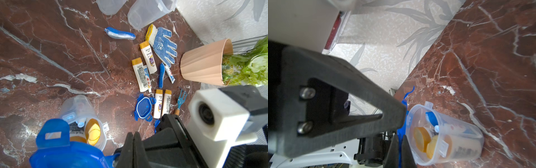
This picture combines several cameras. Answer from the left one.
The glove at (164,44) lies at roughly 437 millimeters from the camera.
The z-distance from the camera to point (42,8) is 207 millimeters.
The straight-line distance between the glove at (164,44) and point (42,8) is 415 millimeters.
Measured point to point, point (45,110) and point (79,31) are 203 millimeters apart.
